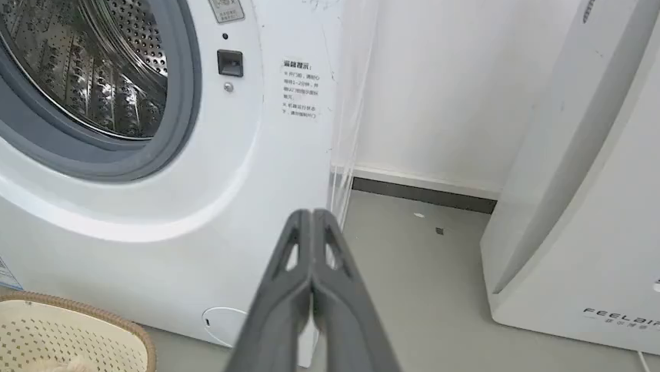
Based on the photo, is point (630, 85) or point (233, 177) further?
point (630, 85)

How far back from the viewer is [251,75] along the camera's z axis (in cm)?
33.4

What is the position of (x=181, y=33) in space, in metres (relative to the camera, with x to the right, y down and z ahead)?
(-0.129, -0.132, 0.323)

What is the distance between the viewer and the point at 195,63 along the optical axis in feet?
1.12

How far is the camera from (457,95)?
0.82 m

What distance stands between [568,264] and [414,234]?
35.9 centimetres

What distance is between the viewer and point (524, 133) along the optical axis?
32.61 inches

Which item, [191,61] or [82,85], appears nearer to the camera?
[191,61]

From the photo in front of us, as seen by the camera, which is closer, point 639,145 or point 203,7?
point 203,7

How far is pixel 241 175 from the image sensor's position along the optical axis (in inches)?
15.03

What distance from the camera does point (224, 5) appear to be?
30.5 cm

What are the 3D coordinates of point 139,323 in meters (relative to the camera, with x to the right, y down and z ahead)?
(-0.317, 0.228, 0.600)

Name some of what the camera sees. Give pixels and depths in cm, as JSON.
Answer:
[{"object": "cream perforated basket", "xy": [37, 329], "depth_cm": 51.9}]

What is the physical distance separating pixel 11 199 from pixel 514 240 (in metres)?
0.76

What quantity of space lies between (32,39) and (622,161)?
34.20 inches

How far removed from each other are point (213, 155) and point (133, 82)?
16.57 inches

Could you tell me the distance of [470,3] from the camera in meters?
0.72

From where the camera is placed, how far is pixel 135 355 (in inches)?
19.41
